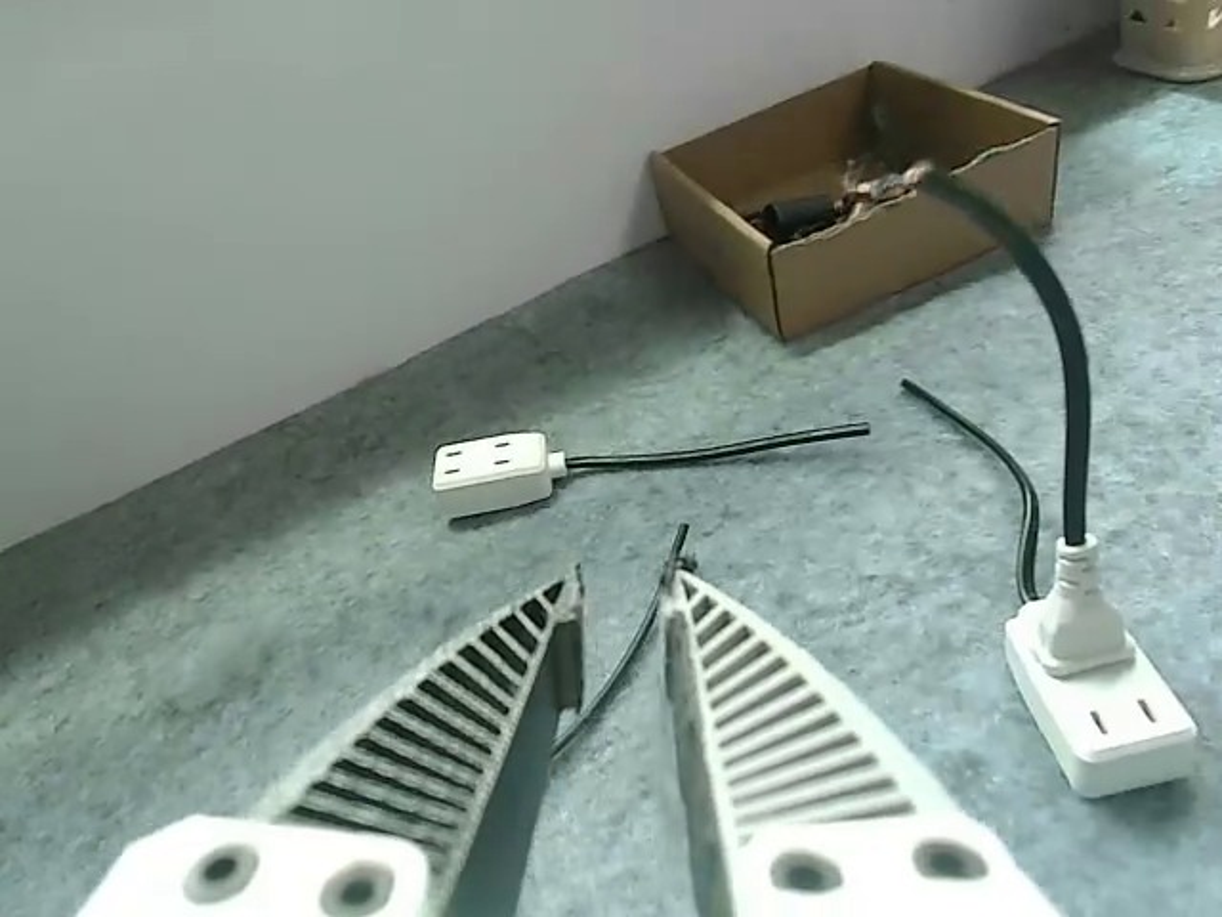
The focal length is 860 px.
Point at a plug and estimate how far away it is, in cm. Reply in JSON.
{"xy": [499, 472], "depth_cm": 35.9}
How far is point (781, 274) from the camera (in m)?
0.386
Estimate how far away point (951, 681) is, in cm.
25.7
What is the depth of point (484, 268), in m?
0.486
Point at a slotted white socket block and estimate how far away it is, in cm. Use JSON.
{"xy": [1117, 730], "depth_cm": 21.4}
